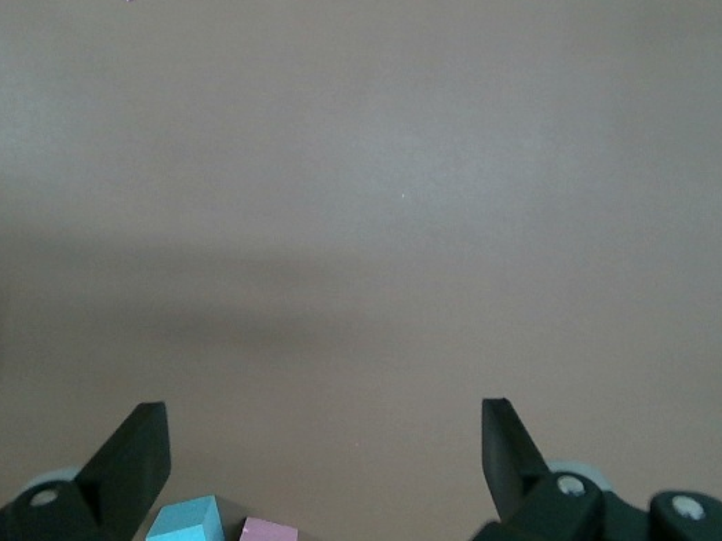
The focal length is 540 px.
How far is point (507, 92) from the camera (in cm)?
59.1
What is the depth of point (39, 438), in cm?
58.5
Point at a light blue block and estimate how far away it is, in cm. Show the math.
Pixel: (194, 519)
Endpoints: (157, 518), (219, 518)
Apparent size = 219 − 157 = 62 px
Real size ≈ 6.4 cm
Distance from the camera = focal length × real size ÷ apparent size = 540 × 6.4 ÷ 62 = 55.7 cm
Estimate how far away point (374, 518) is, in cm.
59.7
